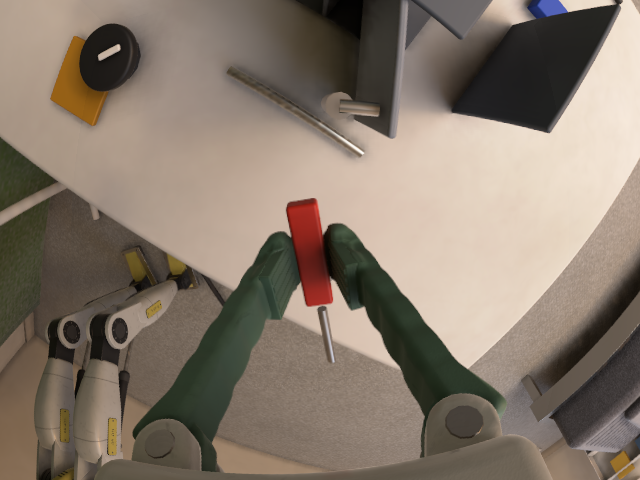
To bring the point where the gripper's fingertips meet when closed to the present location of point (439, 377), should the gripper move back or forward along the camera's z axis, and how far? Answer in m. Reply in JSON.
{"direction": "back", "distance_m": 0.100}

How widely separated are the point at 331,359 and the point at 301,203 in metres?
0.112

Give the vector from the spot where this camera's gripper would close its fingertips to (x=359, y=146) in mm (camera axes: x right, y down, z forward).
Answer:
(42, -97, 114)

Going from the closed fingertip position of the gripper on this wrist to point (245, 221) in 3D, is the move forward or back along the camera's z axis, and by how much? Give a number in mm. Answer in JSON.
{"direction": "forward", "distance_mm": 151}

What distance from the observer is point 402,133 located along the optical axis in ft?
0.956

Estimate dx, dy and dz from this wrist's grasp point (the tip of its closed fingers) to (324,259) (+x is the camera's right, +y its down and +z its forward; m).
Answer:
(0.007, 0.002, -0.011)

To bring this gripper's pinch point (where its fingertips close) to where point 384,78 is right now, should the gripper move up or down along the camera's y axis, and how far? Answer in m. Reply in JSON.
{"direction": "up", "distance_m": 0.098}

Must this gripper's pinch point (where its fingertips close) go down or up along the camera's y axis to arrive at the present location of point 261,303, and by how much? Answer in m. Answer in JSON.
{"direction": "down", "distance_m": 0.021}

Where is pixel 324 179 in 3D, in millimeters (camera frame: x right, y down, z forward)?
(4, -60, 310)

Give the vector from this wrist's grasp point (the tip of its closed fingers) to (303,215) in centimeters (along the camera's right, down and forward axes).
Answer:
(-0.4, -2.0, -2.1)

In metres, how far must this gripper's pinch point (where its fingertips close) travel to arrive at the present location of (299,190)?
0.150

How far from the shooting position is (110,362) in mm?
620

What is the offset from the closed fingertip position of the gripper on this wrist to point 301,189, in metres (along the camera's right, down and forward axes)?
(-0.014, -0.058, 0.138)

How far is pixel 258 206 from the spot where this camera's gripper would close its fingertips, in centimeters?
16.1

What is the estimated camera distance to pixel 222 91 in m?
0.270

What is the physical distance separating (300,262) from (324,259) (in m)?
0.013

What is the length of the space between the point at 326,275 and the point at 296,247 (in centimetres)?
2.3

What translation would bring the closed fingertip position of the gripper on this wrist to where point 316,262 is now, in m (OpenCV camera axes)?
(0.003, 0.004, -0.011)

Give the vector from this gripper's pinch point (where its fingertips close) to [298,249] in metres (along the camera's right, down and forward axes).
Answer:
(-0.006, -0.003, -0.014)

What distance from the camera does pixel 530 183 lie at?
31.3cm
